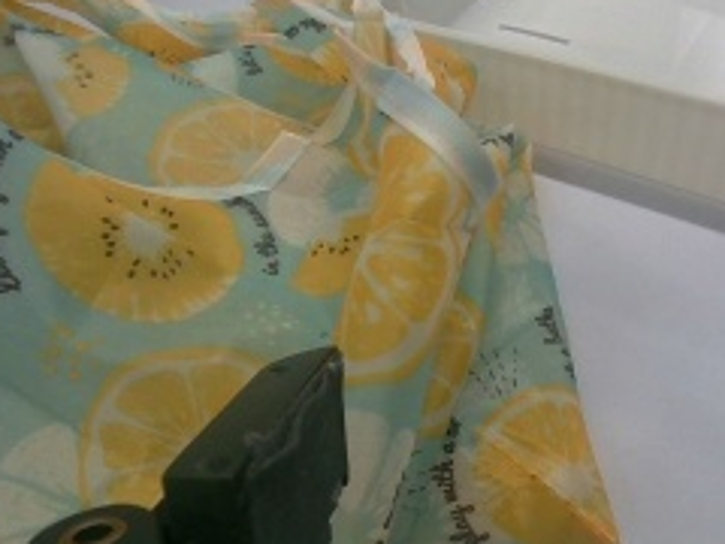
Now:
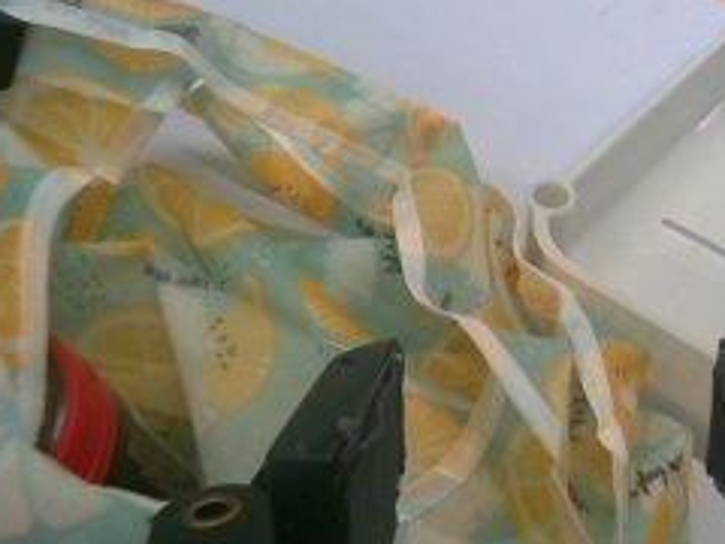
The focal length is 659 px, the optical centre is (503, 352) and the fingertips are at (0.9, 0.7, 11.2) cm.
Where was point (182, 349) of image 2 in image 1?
[41, 73]
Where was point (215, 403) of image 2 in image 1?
[77, 110]
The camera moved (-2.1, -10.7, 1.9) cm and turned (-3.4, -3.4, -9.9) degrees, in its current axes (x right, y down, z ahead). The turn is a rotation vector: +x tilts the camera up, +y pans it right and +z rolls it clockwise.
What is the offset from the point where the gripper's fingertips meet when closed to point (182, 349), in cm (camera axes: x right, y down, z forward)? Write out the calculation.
In image 1: (41, 73)
Lens distortion: small
With the camera's turn undone = (41, 73) rotated by (3.4, 3.4, 9.9) degrees = (141, -35)
Parallax in y = -35 − 349 = -384 px
Pixels from centre = -35 − 352 = -387 px
Depth = (focal length × move down − pixels from centre × move ahead) ÷ parallax = (659 × (-10.7) − (-387) × 1.9) ÷ (-384) = (-7051.3 − (-735.3)) ÷ (-384) = -6316 ÷ (-384) = 16.4 cm
Right of the camera = (x − centre x) × depth ÷ focal length = (182 − 503) × 16.4 ÷ 659 = -8.0 cm
Down from the camera = (y − centre y) × depth ÷ focal length = (349 − 352) × 16.4 ÷ 659 = -0.1 cm
From the fingertips = (right, down, depth) − fingertips = (-8.0, -0.1, 16.4) − (0.9, 0.7, 11.2) = (-8.9, -0.8, 5.2) cm
Between the fingers? no
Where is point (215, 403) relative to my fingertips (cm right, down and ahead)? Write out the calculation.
In image 1: (77, 110)
Lens distortion: small
With the camera's turn undone = (77, 110) rotated by (3.4, 3.4, 9.9) degrees = (170, 7)
Parallax in y = 7 − 403 = -396 px
Pixels from centre = 7 − 352 = -345 px
Depth = (focal length × move down − pixels from centre × move ahead) ÷ parallax = (659 × (-10.7) − (-345) × 1.9) ÷ (-396) = (-7051.3 − (-655.5)) ÷ (-396) = -6395.8 ÷ (-396) = 16.2 cm
Right of the camera = (x − centre x) × depth ÷ focal length = (215 − 503) × 16.2 ÷ 659 = -7.1 cm
Down from the camera = (y − centre y) × depth ÷ focal length = (403 − 352) × 16.2 ÷ 659 = 1.3 cm
From the fingertips = (right, down, depth) − fingertips = (-7.1, 1.3, 16.2) − (0.9, 0.7, 11.2) = (-8.0, 0.6, 5.0) cm
Between the fingers? no
